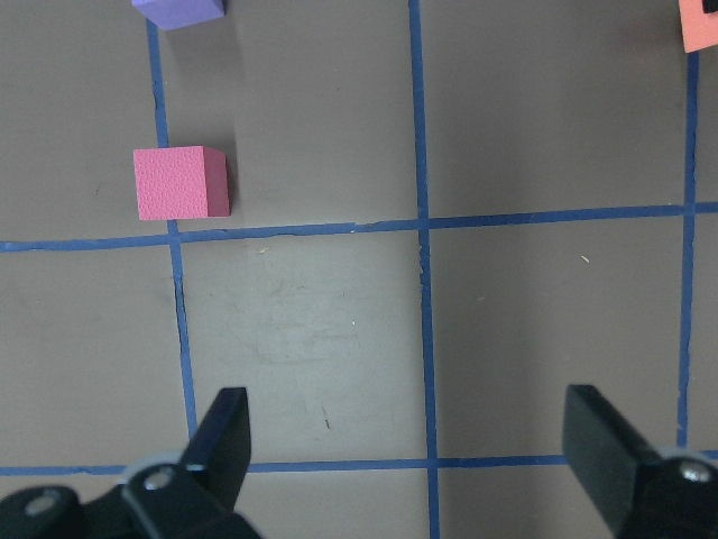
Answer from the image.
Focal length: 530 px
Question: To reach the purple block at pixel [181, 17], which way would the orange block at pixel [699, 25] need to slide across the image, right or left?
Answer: Left

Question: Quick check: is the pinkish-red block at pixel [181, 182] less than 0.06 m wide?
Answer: Nope

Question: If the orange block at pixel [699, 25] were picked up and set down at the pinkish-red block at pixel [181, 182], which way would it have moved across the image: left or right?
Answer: Left

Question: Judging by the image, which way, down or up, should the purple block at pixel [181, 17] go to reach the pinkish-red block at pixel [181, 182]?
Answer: Down

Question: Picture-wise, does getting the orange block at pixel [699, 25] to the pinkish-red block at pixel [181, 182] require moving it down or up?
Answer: Down

